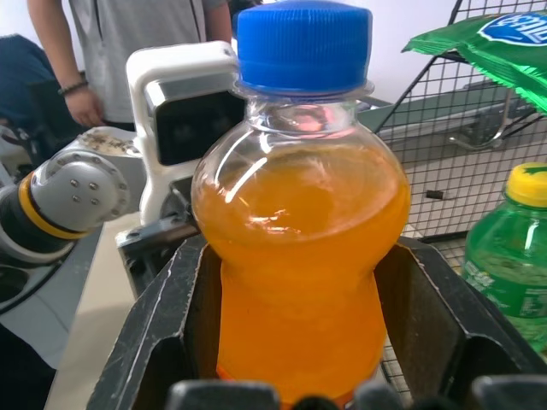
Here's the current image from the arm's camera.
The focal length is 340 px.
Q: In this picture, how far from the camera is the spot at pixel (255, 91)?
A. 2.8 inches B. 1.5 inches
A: A
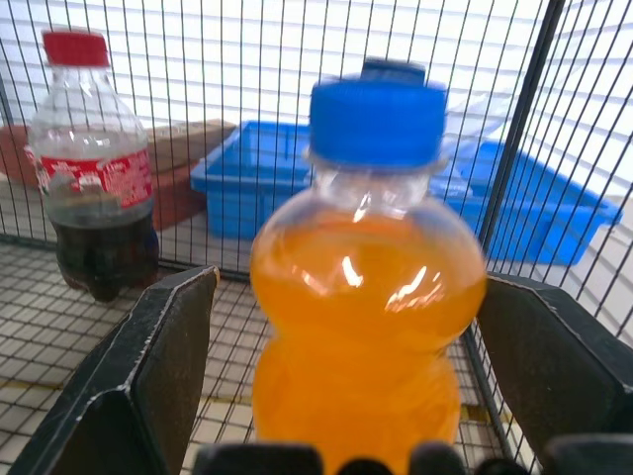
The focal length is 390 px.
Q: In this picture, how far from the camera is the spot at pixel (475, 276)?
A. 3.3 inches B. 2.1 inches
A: A
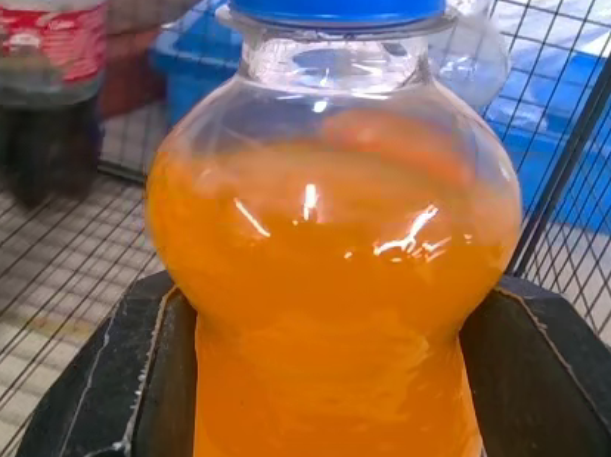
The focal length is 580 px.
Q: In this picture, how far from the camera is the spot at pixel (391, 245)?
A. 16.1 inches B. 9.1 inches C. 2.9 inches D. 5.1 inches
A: C
